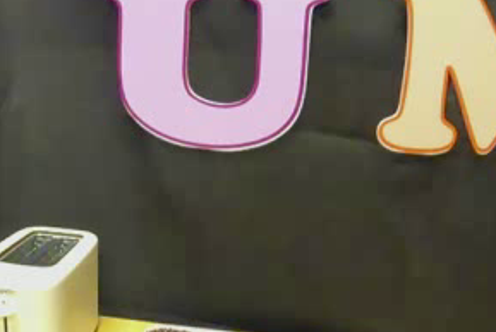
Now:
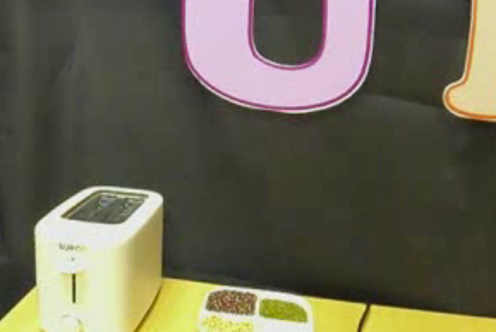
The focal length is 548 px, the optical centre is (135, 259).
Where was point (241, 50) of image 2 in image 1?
[175, 88]
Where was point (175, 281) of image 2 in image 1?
[112, 319]
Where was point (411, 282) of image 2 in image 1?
[348, 316]
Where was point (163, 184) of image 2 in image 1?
[98, 224]
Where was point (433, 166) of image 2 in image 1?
[367, 200]
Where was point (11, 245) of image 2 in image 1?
out of view
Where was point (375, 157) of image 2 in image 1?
[308, 193]
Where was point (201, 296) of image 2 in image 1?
out of view
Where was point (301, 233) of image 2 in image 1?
[236, 269]
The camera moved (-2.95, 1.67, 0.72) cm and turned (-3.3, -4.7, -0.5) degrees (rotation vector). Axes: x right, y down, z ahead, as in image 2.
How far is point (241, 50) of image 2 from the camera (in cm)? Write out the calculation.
Same point in image 1: (175, 88)
Lens distortion: too large to triangulate
Depth: about 69.8 cm
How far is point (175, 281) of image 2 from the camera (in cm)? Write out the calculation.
Same point in image 1: (112, 319)
Lens distortion: too large to triangulate
Depth: about 84.3 cm
